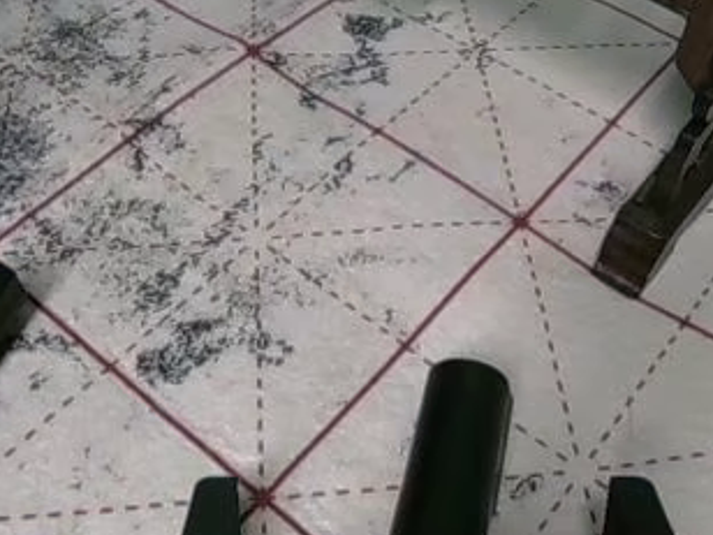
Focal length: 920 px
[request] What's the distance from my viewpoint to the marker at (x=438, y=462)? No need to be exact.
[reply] About 19cm.
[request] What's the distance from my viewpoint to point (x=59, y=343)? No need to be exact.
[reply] About 22cm.
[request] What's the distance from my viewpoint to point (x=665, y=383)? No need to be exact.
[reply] About 22cm.
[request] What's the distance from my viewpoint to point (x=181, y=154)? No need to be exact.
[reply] About 26cm.
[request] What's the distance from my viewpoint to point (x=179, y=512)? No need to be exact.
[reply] About 20cm.
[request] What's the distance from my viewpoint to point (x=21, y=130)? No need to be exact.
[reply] About 26cm.
